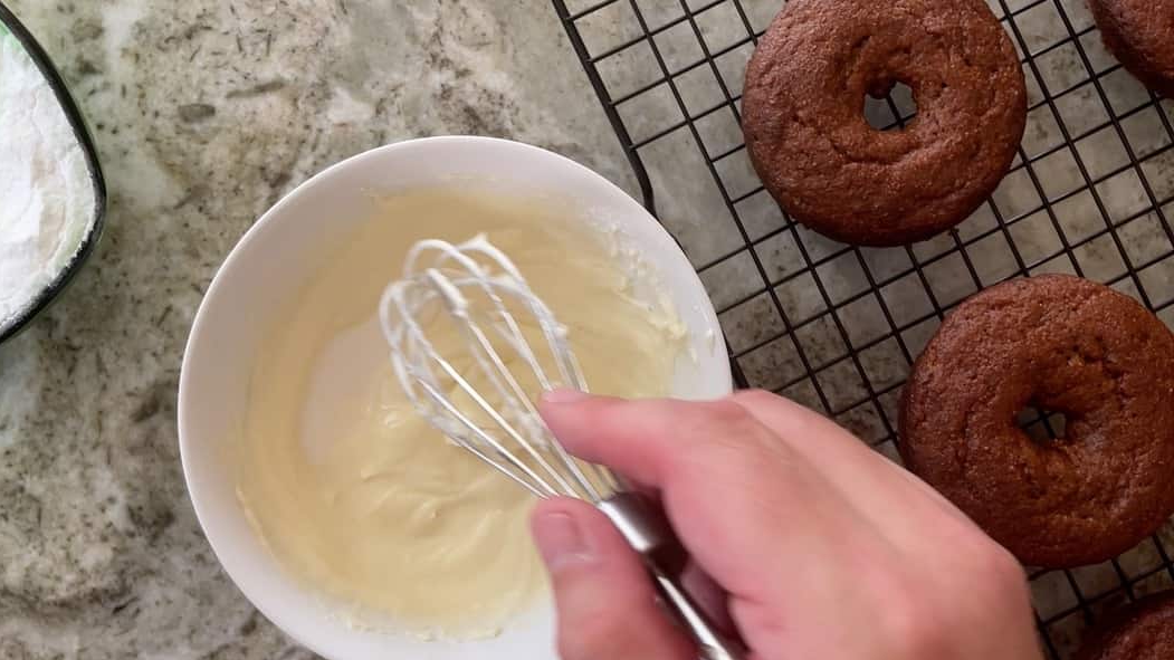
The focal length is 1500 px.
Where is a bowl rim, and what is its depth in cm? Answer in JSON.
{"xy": [197, 461], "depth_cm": 41.9}
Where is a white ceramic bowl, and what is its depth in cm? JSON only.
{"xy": [255, 322], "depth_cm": 43.4}
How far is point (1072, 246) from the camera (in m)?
0.454
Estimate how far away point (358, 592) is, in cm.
44.2
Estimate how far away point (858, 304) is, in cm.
46.2
